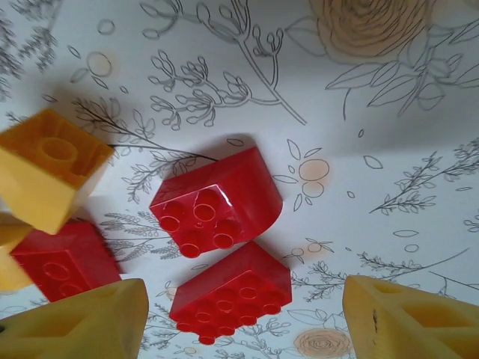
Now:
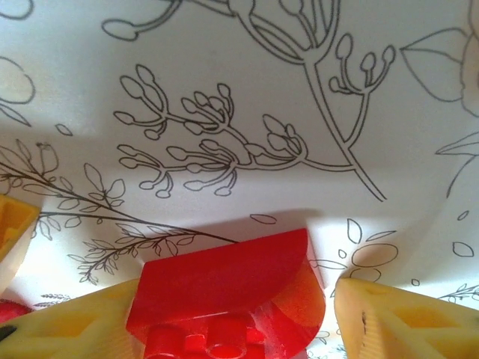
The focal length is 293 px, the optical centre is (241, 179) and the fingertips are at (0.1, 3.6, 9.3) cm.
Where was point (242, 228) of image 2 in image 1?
[223, 150]
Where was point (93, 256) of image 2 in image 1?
[137, 178]
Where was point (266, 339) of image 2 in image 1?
[234, 216]
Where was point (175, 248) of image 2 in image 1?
[185, 168]
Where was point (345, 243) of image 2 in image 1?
[291, 160]
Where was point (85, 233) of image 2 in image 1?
[132, 160]
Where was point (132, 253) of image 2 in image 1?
[159, 174]
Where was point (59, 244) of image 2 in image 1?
[117, 169]
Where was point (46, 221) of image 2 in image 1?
[111, 151]
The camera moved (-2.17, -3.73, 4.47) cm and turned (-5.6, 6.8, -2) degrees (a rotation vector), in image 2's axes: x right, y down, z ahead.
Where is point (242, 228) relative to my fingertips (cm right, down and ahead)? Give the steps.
Same point in image 1: (223, 150)
Lens distortion: small
Corrected for the turn = (223, 150) rotated by (5.6, -6.8, 2) degrees = (189, 119)
Parallax in y = 119 - 228 = -109 px
Pixels from centre = 119 - 179 = -60 px
Depth = (focal length * move down - pixels from centre * move ahead) / parallax = (293 * (-3.73) - (-60) * 4.47) / (-109) = (-1092.89 - (-268.2)) / (-109) = -824.69 / (-109) = 7.6 cm
Right of the camera = (x - centre x) * depth / focal length = (242 - 241) * 7.6 / 293 = 0.0 cm
Down from the camera = (y - centre y) * depth / focal length = (228 - 179) * 7.6 / 293 = 1.3 cm
Offset = (right, down, depth) - fingertips = (0.0, 1.3, 7.6) - (0.1, 3.6, 9.3) = (-0.1, -2.3, -1.7) cm
If I closed now, would that point be between the fingertips? no
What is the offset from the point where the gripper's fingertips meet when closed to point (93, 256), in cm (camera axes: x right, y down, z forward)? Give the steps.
Same point in image 1: (137, 178)
Lens distortion: small
Corrected for the turn = (137, 178) rotated by (5.6, -6.8, 2) degrees = (96, 144)
Parallax in y = 144 - 256 = -112 px
Pixels from centre = 144 - 179 = -35 px
Depth = (focal length * move down - pixels from centre * move ahead) / parallax = (293 * (-3.73) - (-35) * 4.47) / (-112) = (-1092.89 - (-156.45)) / (-112) = -936.44 / (-112) = 8.4 cm
Right of the camera = (x - centre x) * depth / focal length = (93 - 241) * 8.4 / 293 = -4.2 cm
Down from the camera = (y - centre y) * depth / focal length = (256 - 179) * 8.4 / 293 = 2.2 cm
Offset = (right, down, depth) - fingertips = (-4.2, 2.2, 8.4) - (0.1, 3.6, 9.3) = (-4.3, -1.4, -0.9) cm
If I closed now, would that point be between the fingertips? maybe
